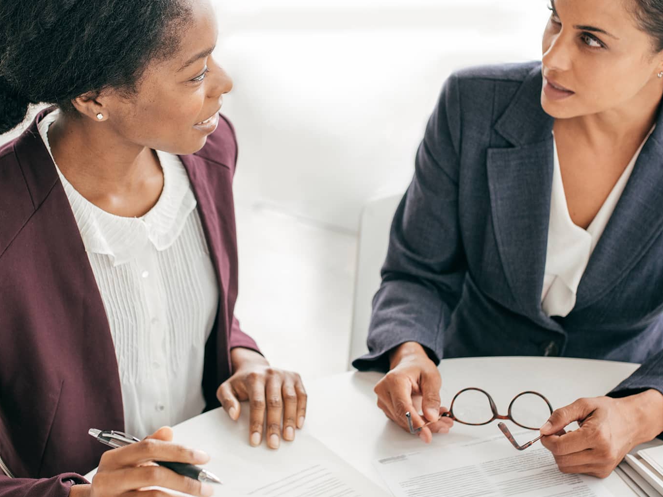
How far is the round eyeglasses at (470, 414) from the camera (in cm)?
110.9
